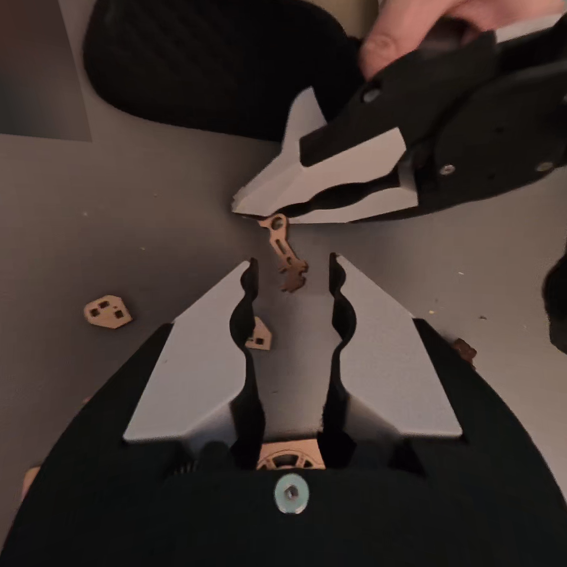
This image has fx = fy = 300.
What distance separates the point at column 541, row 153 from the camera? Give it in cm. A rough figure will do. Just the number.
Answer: 12
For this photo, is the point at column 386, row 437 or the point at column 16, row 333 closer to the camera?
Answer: point at column 386, row 437
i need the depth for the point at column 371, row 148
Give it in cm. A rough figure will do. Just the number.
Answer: 12
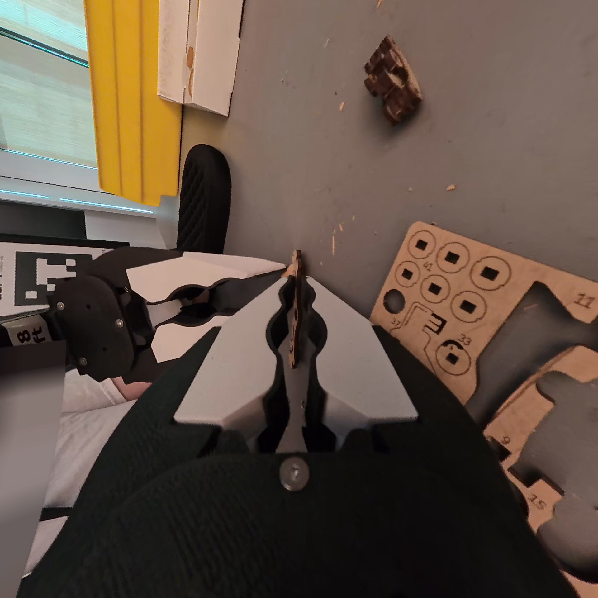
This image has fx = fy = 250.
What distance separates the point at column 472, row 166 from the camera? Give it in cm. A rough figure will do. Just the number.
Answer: 8
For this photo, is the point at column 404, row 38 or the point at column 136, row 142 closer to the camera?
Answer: point at column 404, row 38
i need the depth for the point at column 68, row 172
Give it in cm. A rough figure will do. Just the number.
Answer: 209
